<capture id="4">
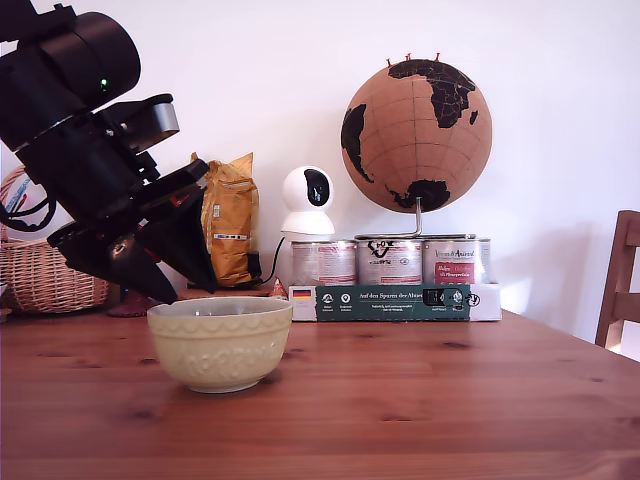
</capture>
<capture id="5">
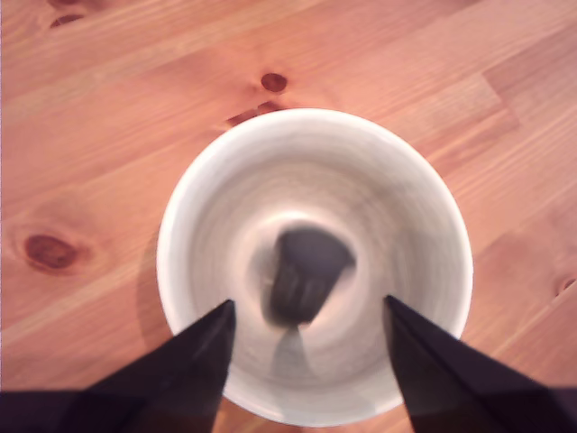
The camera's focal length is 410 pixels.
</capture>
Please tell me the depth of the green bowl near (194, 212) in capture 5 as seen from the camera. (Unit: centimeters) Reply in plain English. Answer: The depth of the green bowl near (194, 212) in capture 5 is 16.0 cm.
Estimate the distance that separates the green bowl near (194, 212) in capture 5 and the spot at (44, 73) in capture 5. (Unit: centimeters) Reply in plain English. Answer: The 3D distance between the green bowl near (194, 212) in capture 5 and the spot at (44, 73) in capture 5 comes to 13.3 cm.
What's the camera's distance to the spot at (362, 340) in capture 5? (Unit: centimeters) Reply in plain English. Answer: In camera coordinates, the spot at (362, 340) in capture 5 has a depth of 19.0 cm.
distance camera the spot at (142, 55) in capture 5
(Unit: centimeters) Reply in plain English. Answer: Along the camera's viewing axis, the spot at (142, 55) in capture 5 is 23.3 cm out.
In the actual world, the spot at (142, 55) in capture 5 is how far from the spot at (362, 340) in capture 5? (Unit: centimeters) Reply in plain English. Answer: Measured point to point, the spot at (142, 55) in capture 5 and the spot at (362, 340) in capture 5 are 19.5 cm apart.
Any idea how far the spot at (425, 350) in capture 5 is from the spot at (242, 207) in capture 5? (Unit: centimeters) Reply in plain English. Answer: The estimated distance from the spot at (242, 207) in capture 5 to the spot at (425, 350) in capture 5 is 12.5 cm.
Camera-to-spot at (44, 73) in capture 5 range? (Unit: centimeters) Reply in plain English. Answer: The depth of the spot at (44, 73) in capture 5 is 21.8 cm.
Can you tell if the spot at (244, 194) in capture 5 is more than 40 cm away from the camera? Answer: Nope.
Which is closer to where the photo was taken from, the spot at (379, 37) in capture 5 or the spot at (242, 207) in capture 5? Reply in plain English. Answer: Depth-wise, of the spot at (379, 37) in capture 5 and the spot at (242, 207) in capture 5, the nearer is the spot at (242, 207) in capture 5.
